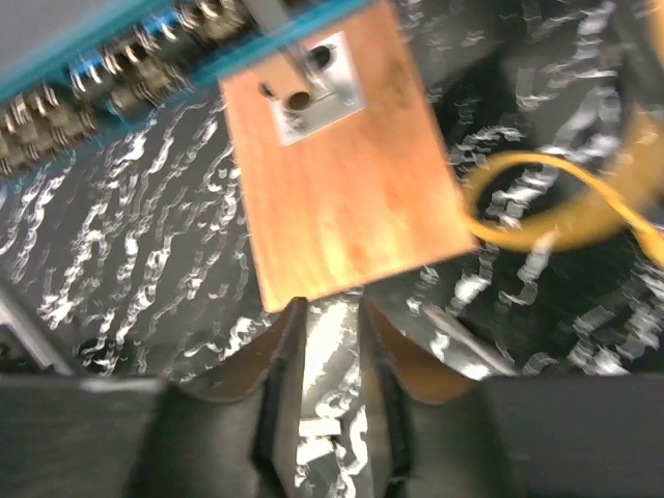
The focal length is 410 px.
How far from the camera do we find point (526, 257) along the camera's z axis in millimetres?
352

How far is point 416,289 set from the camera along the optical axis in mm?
386

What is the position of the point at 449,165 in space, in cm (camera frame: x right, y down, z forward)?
(10.9, -8.4, 38.8)

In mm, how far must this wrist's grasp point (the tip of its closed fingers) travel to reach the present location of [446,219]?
250

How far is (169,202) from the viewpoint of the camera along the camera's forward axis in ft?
1.735

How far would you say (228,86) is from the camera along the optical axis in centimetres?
49.8

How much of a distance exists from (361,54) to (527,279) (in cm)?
28.3

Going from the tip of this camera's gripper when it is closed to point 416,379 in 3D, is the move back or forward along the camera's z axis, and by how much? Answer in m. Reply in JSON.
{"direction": "back", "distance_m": 0.073}

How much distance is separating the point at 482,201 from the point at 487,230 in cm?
2.7

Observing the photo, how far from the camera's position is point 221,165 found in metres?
0.502

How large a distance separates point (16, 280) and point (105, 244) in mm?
208

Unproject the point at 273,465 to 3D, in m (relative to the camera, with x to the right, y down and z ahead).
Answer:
(-0.012, 0.039, 0.074)

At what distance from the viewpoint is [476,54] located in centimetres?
39.3

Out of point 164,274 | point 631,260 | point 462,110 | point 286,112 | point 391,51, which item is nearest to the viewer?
point 631,260

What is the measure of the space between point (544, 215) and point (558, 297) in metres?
0.071

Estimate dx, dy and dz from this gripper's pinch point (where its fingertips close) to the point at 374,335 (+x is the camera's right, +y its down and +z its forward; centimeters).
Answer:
(1.1, 0.2, -4.5)

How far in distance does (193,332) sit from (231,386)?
1.464 ft

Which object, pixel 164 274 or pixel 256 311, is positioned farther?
pixel 164 274

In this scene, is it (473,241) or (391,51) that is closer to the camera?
(473,241)

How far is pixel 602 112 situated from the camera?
343mm

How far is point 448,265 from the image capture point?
1.237 feet

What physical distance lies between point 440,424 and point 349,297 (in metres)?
0.366

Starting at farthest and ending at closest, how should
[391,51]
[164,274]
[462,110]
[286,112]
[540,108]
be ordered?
[164,274] → [286,112] → [391,51] → [462,110] → [540,108]

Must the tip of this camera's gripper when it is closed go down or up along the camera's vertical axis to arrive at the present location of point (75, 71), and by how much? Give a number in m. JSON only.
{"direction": "up", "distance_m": 0.076}

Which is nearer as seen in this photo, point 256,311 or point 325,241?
point 325,241

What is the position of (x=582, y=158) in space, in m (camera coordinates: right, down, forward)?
(0.211, -0.081, 0.344)

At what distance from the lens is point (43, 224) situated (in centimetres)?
63.3
